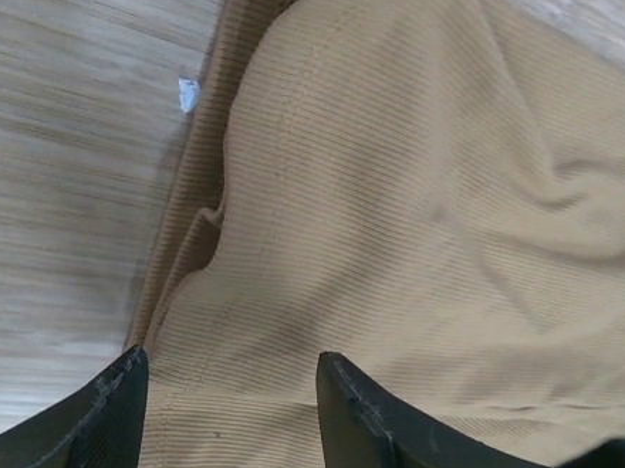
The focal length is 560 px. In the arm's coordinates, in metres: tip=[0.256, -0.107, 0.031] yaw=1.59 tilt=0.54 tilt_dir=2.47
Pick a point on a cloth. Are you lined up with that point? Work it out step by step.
Cloth: at (450, 200)
Going straight down, the gripper lands at: (224, 342)
Error right in the image ≈ 0.073 m
Error up in the image ≈ 0.033 m
Image right, in the arm's axes = (cos(yaw), sin(yaw)) = (cos(1.59), sin(1.59)) = (-0.019, 1.000)
Image up, in the arm's axes = (-sin(yaw), cos(yaw)) = (-1.000, -0.019)
Move = error right * image right + error up * image up = 0.073 * (-0.019, 1.000) + 0.033 * (-1.000, -0.019) = (-0.034, 0.072) m
New position = tip + move = (0.256, -0.107) + (-0.034, 0.072) = (0.222, -0.035) m
Length of the move = sqrt((-0.034)^2 + 0.072^2) = 0.080 m
Lined up (within 0.02 m)? 0.080 >= 0.02, so no
